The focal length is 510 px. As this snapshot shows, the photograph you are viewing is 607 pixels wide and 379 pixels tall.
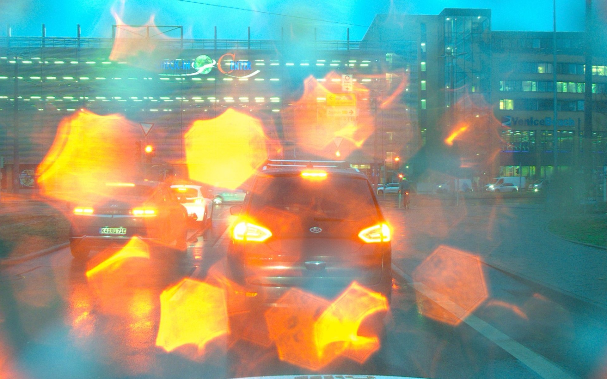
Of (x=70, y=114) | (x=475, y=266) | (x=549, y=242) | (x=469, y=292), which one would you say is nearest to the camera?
(x=469, y=292)

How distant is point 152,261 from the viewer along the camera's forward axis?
1019 centimetres

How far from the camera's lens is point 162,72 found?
25.8 m

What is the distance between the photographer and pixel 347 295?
505cm

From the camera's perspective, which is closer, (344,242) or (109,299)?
(344,242)

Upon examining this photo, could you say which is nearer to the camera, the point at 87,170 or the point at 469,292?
the point at 469,292

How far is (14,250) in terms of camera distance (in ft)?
34.9

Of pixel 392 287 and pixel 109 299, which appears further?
pixel 109 299

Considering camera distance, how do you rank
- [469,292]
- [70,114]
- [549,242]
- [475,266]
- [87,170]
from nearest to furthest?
1. [469,292]
2. [475,266]
3. [549,242]
4. [87,170]
5. [70,114]

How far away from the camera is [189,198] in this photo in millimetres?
18125

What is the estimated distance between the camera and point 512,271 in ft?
29.4

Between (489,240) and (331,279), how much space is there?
28.7 feet

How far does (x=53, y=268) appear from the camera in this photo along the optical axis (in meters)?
9.44

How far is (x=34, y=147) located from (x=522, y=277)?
280 ft

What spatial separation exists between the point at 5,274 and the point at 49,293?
1993 mm

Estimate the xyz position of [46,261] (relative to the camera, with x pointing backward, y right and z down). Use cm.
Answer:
(-979, -503, 137)

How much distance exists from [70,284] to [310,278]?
6615 mm

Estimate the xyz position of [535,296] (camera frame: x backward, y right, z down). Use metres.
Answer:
(-7.54, 3.35, 1.55)

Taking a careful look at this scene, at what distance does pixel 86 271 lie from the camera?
9790 mm

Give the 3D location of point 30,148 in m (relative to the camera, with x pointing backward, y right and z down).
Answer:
(-79.77, -43.50, -5.60)

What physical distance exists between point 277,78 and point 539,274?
816 inches

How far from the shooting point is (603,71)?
50.4 feet

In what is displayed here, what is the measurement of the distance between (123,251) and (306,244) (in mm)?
6169
